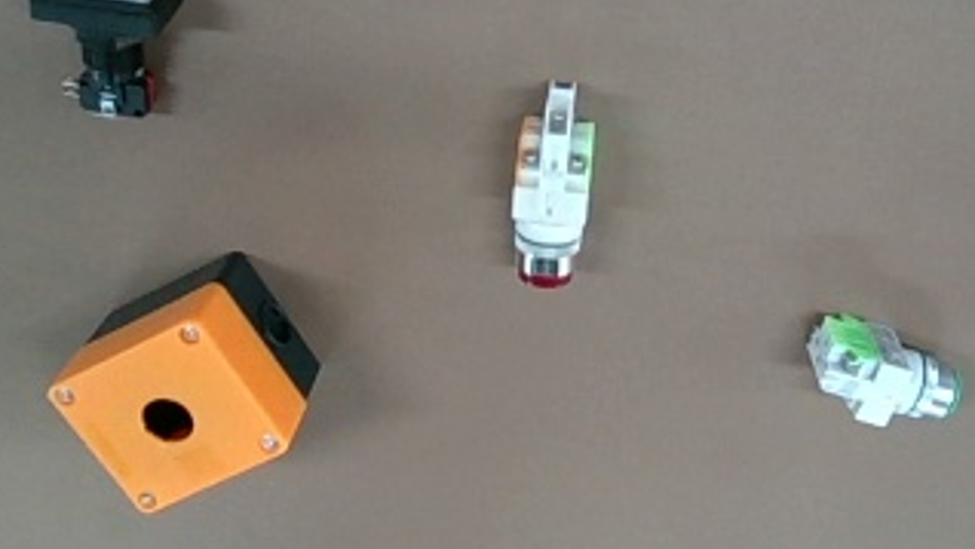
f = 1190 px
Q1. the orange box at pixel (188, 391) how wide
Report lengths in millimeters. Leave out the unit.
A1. 97

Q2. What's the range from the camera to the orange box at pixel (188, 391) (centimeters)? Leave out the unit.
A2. 48.3

